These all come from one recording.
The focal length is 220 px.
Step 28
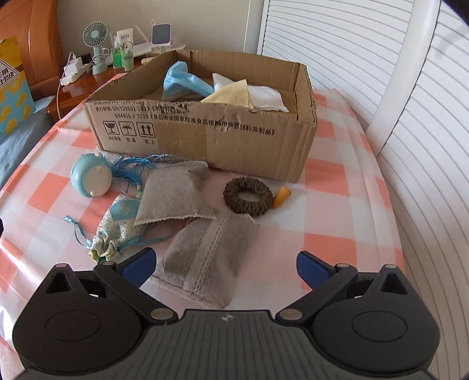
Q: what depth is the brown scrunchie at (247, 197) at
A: I'd estimate 0.214 meters.
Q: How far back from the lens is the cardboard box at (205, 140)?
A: 0.206 meters or so.
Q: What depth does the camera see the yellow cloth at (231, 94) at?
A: The yellow cloth at (231, 94) sits about 0.264 meters away.
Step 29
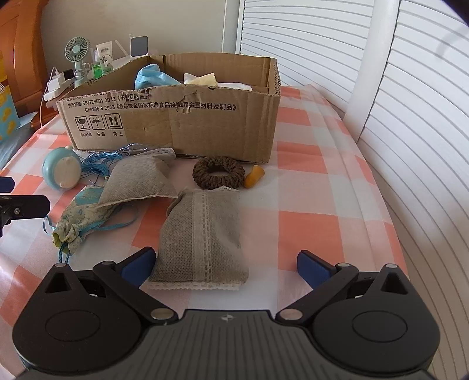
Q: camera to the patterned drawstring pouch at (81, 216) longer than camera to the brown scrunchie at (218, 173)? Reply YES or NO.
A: NO
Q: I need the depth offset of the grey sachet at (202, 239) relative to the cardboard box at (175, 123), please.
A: Just about -0.054 meters.
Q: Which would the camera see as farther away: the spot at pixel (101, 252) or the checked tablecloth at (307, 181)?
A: The checked tablecloth at (307, 181) is further away.
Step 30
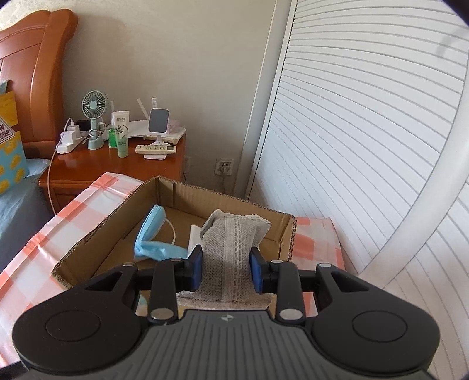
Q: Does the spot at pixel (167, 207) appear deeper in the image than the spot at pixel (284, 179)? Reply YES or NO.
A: NO
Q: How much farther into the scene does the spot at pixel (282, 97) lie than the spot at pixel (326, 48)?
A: 0.296 meters behind.
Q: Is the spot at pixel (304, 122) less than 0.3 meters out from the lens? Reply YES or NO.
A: NO
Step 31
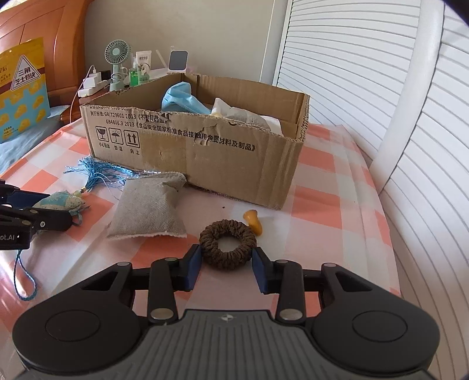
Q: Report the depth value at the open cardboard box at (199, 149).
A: Maybe 0.190 meters.
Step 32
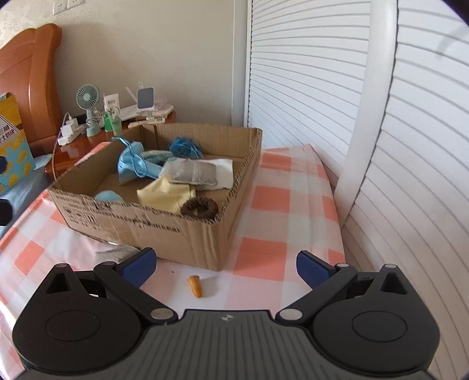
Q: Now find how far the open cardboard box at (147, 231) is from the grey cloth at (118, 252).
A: It's about 0.059 meters.
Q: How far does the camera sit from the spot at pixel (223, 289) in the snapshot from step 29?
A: 0.133 meters, roughly.
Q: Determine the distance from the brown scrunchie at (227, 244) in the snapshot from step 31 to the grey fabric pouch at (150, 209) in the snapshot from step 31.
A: About 0.067 meters.
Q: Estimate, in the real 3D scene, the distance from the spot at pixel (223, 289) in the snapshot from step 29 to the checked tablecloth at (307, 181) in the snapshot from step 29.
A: Just about 0.137 meters.
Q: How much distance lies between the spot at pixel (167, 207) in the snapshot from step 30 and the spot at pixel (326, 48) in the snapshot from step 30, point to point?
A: Estimated: 0.577 meters.
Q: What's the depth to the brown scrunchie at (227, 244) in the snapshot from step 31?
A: Looks like 0.166 meters.
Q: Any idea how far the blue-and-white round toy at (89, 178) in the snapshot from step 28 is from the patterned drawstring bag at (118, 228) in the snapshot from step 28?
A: Just about 0.064 meters.
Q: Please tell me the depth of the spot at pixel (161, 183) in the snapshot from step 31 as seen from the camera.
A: About 0.193 meters from the camera.
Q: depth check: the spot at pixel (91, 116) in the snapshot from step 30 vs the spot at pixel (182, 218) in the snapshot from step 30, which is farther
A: The spot at pixel (91, 116) in the snapshot from step 30 is the farther one.
